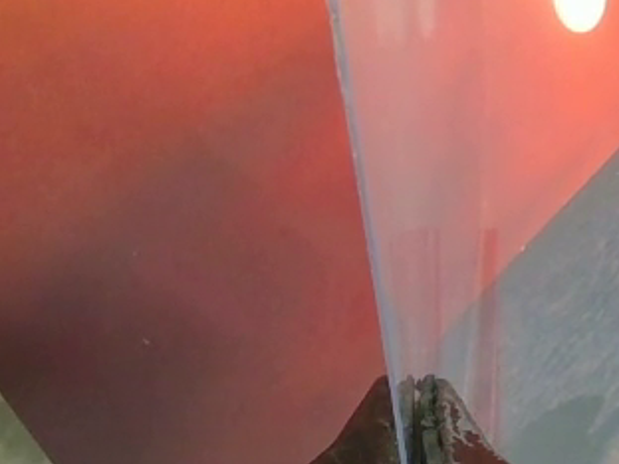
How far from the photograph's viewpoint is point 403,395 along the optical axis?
13.1cm

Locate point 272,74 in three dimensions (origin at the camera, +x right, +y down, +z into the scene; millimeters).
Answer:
(-8, -35, 197)

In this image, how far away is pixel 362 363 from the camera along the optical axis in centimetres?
21.1

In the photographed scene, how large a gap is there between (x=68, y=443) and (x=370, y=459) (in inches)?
3.65

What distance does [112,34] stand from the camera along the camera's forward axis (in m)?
0.177

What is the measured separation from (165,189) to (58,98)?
2.7cm

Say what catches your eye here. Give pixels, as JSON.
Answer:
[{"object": "clear sheet", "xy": [425, 119]}]

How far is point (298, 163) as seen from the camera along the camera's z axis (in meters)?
0.201

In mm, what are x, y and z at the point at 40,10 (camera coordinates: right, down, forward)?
(-49, -41, 169)

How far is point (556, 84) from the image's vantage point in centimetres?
25.0

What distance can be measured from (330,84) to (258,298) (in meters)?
0.053

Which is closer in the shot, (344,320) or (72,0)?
(72,0)

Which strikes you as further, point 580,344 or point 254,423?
point 580,344

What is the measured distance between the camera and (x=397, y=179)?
0.216 m

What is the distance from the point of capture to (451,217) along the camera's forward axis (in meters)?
0.226

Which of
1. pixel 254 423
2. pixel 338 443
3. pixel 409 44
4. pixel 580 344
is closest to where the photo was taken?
pixel 338 443

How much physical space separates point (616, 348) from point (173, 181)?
158mm

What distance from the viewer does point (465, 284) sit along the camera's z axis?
0.229 m
